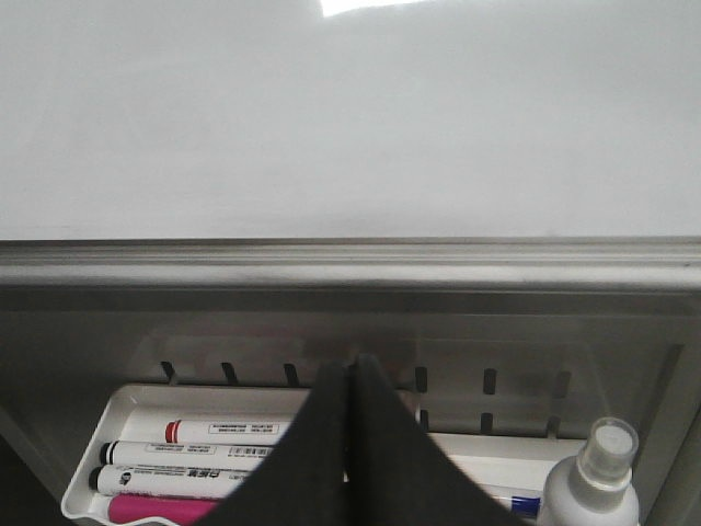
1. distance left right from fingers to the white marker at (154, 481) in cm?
11.4 centimetres left
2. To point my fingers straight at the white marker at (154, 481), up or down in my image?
Down
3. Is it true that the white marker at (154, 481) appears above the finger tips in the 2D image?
No
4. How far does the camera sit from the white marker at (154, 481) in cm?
About 31.3 centimetres
